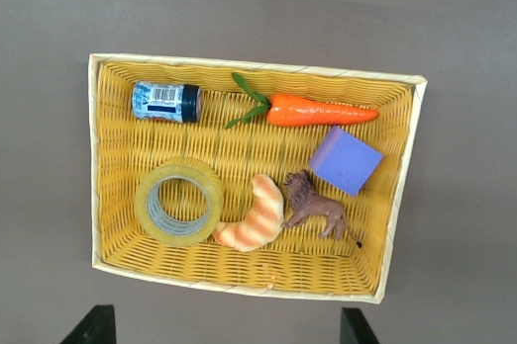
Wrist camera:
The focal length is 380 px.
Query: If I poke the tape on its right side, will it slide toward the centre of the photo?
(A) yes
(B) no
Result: B
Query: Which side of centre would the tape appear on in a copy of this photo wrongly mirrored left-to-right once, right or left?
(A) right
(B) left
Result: A
